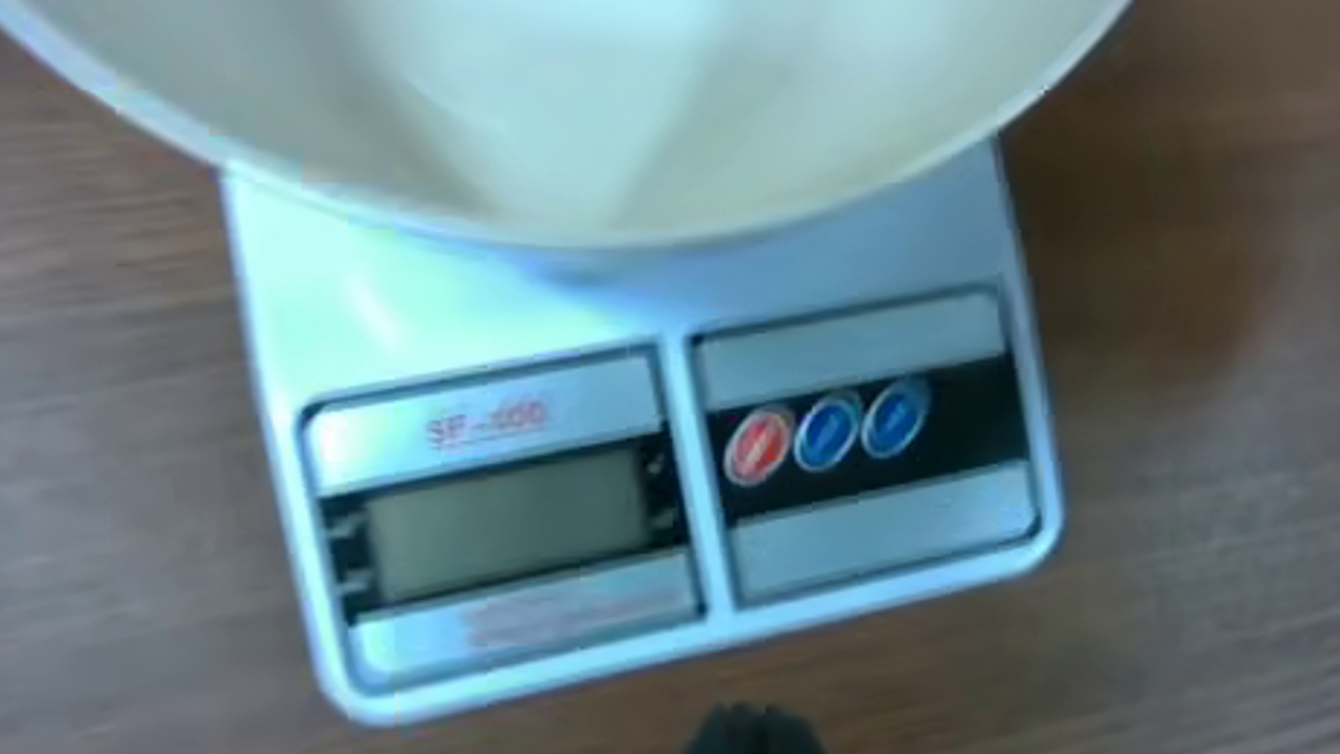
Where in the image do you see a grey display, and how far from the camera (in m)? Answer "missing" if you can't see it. (503, 526), 0.18 m
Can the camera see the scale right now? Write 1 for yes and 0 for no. 1
